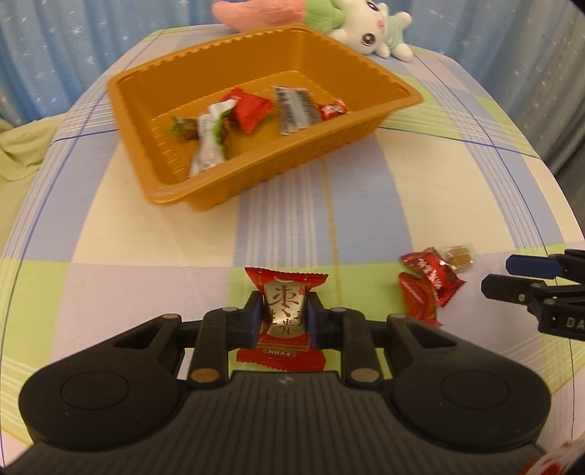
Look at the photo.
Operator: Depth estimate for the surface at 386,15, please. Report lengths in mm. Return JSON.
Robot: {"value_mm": 379}
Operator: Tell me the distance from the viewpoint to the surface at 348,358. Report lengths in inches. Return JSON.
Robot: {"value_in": 2.7}
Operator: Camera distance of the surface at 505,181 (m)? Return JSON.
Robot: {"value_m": 0.280}
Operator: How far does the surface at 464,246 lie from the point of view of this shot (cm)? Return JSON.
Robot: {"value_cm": 20.8}
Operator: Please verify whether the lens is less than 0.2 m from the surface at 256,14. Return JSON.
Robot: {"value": false}
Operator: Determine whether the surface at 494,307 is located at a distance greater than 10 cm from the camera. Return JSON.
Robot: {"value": true}
